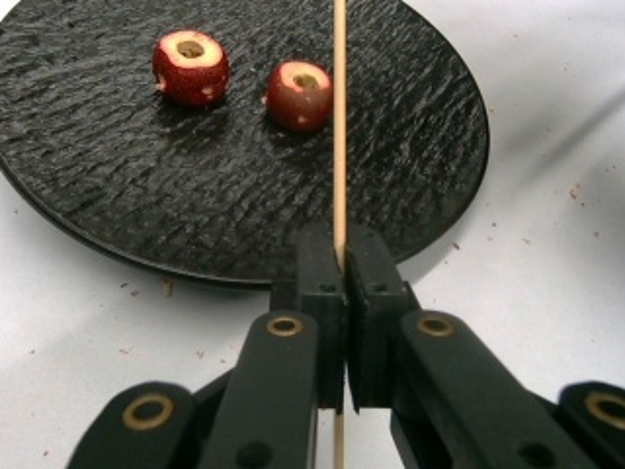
How far away from the viewer does pixel (38, 331) sit in cm? Return JSON. Answer: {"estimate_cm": 12.7}
Measure pixel (16, 219) to pixel (377, 151), straight line. In cm, please. Return JSON. Answer: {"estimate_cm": 14.2}
Tell me if pixel (34, 155) is farther away than pixel (377, 151). Return JSON. Answer: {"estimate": false}
